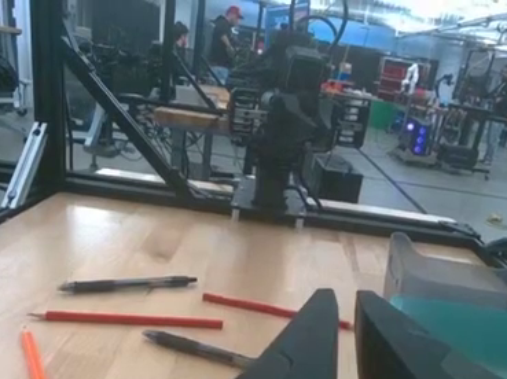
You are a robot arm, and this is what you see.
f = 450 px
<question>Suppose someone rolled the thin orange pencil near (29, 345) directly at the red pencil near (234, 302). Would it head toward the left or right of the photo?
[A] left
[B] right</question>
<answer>B</answer>
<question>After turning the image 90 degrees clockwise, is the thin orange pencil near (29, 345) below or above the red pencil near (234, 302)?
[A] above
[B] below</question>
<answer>A</answer>
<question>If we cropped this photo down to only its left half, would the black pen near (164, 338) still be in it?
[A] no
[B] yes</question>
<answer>B</answer>
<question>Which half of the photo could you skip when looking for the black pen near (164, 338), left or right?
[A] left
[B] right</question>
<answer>B</answer>
